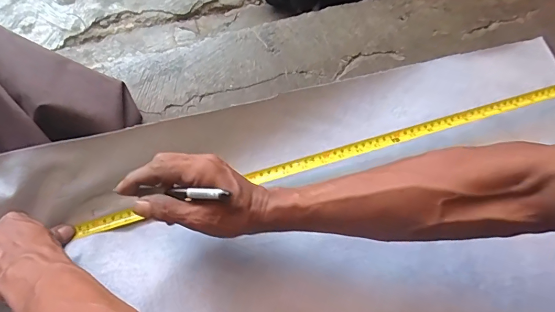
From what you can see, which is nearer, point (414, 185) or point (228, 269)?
point (414, 185)

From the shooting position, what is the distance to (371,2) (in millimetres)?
641

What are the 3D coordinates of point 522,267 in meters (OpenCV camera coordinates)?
(0.295, 0.134, 0.492)

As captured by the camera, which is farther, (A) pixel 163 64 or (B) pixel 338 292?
(A) pixel 163 64

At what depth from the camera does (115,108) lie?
47.2cm

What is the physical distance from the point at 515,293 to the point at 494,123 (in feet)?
0.706

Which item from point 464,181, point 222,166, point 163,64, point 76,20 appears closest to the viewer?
point 464,181

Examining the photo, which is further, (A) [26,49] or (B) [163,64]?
(B) [163,64]

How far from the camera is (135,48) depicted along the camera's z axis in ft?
2.353

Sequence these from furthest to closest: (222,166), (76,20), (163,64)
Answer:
(76,20) > (163,64) > (222,166)

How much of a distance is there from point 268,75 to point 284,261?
26.4cm

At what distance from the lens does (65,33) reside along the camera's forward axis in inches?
28.46

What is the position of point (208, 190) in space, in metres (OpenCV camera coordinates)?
(-0.064, 0.031, 0.354)

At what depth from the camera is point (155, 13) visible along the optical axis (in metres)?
0.759

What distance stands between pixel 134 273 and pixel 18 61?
28.5cm

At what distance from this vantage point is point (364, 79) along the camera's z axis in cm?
54.8

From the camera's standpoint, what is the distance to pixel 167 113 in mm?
524

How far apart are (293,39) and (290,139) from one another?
17.6cm

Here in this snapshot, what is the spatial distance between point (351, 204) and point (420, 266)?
17.4cm

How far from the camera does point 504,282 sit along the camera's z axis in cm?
48.3

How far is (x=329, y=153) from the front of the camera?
0.503 meters

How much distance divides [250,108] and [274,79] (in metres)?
0.093

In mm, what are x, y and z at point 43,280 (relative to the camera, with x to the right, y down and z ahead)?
(-181, 97, 290)
